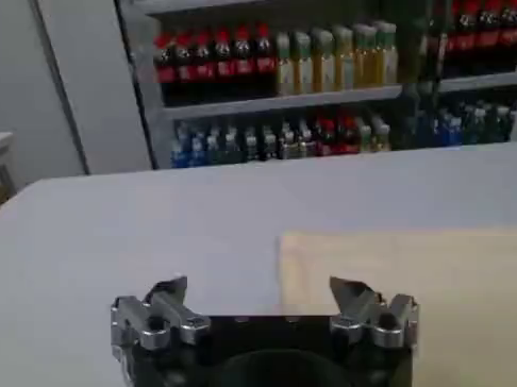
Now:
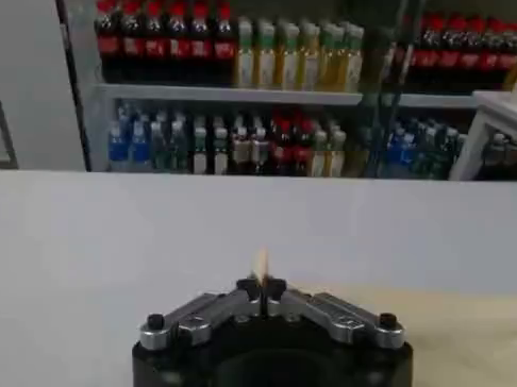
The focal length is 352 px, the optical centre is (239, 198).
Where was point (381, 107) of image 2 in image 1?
[422, 96]
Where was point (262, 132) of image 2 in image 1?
[308, 134]
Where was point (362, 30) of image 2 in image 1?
[394, 26]
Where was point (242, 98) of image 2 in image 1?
[287, 105]
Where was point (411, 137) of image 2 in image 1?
[458, 121]
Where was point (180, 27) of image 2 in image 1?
[225, 50]
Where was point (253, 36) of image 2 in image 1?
[291, 48]
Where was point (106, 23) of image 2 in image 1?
[164, 57]
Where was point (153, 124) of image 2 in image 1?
[209, 138]
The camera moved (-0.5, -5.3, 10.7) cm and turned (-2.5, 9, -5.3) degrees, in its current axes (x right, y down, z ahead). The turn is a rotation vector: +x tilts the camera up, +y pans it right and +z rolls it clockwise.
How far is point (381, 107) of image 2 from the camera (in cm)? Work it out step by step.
Same point in image 1: (422, 96)
Lens distortion: small
Without the rotation = (422, 96) rotated by (2.5, -9, 5.3) degrees = (367, 101)
Shift in x = 367 − 381 = -14 px
Pixels from centre = 367 − 239 = 128 px
Depth = (focal length × move right − pixels from centre × move ahead) / shift = (352 × (-0.5) − 128 × 10.7) / (-14) = (-176 − 1369.6) / (-14) = -1545.6 / (-14) = 110.4 cm
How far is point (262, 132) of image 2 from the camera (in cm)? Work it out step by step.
Same point in image 1: (308, 134)
Lens distortion: small
Without the rotation = (308, 134) rotated by (2.5, -9, 5.3) degrees = (258, 123)
Shift in y = 123 − 132 = -9 px, too small to triangulate
Depth by eye ≈ 123.9 cm
